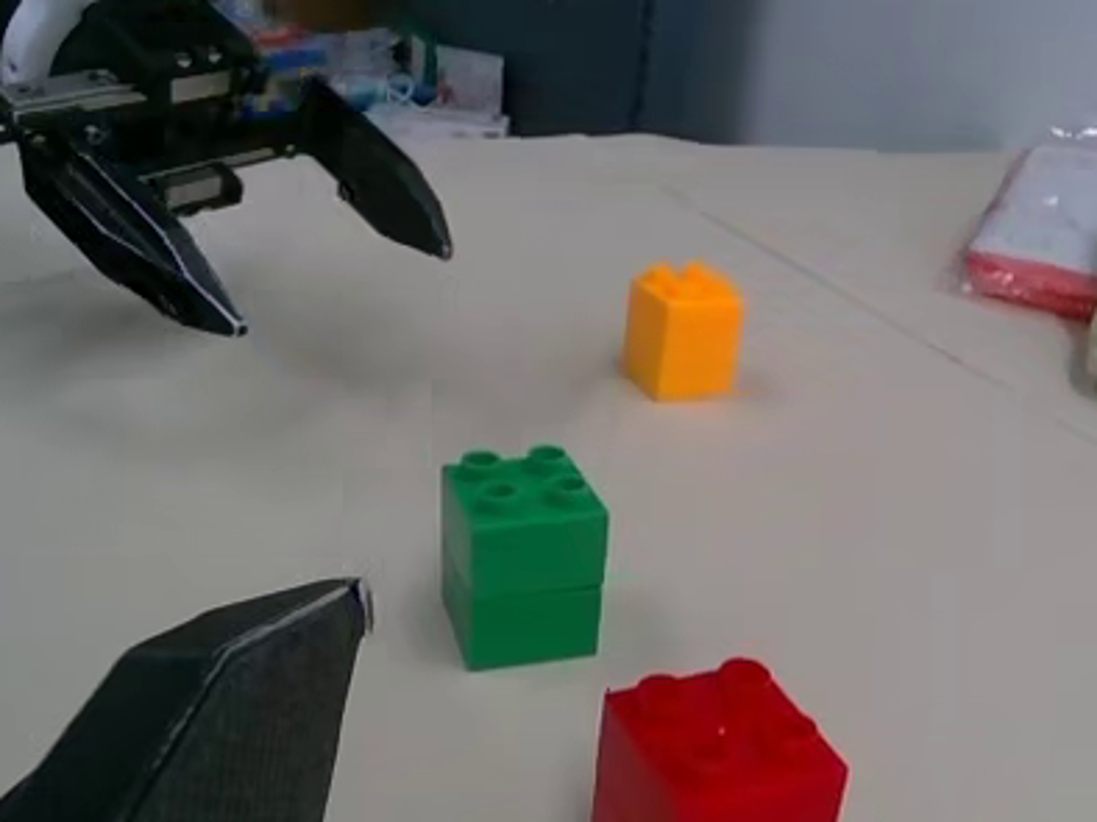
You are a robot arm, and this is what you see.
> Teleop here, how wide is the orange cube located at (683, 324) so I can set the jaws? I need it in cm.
4 centimetres
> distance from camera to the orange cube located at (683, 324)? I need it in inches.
15 inches
